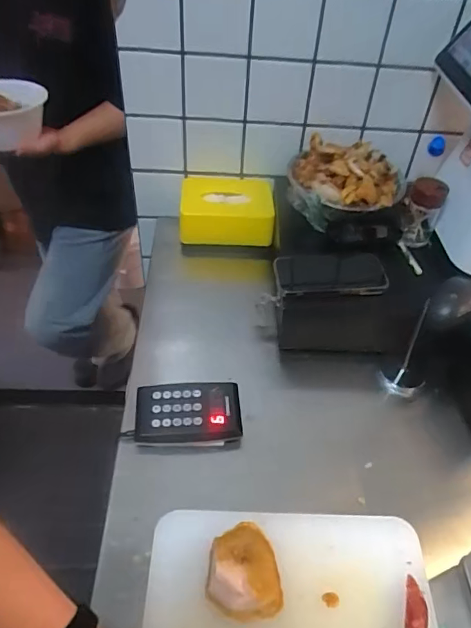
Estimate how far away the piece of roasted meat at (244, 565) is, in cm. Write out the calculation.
Opposite edges: (244, 521), (244, 621)
Real size ~ 9.6 cm
Size in pixels = 621 - 521 = 100 px
Focal length ~ 490 px
Depth = focal length * real size / size in pixels = 490 * 9.6 / 100 = 47.0 cm
